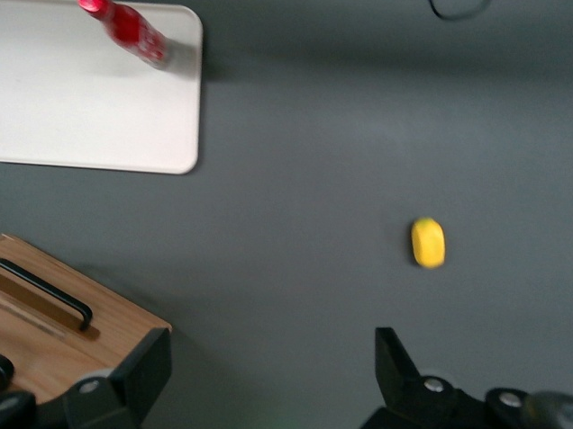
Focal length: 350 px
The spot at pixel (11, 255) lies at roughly 56.5 cm from the camera.
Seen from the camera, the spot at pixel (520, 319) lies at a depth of 61.8 cm.
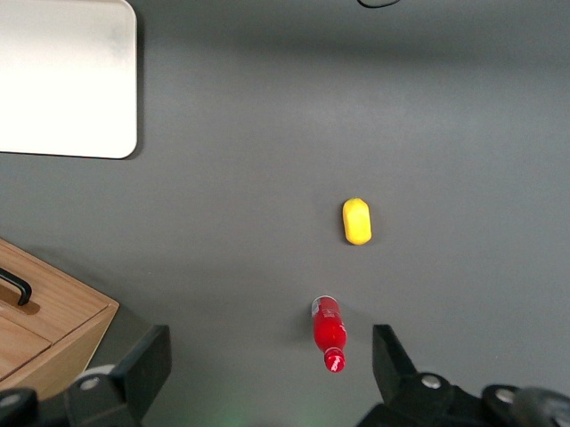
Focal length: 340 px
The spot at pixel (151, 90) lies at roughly 60.0 cm from the camera.
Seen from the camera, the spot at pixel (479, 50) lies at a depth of 58.9 cm.
